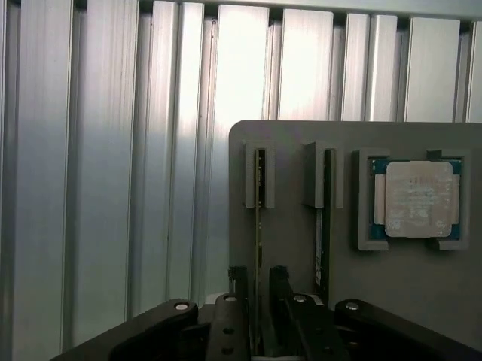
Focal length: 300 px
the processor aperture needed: 49mm.
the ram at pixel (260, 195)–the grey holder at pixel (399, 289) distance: 106mm.
